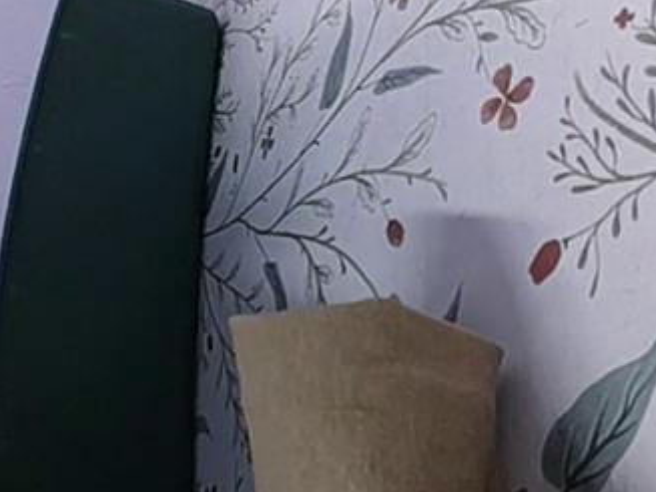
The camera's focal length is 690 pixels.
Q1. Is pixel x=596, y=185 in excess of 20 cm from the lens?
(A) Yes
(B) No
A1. B

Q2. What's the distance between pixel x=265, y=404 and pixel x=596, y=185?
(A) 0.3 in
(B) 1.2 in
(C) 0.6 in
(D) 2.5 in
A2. D

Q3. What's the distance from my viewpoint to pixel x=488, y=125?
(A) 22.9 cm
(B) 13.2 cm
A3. B

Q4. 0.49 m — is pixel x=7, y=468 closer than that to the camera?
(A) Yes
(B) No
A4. A

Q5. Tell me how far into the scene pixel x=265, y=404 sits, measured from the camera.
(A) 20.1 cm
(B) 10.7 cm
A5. B

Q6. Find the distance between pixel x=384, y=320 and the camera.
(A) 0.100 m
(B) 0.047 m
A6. A

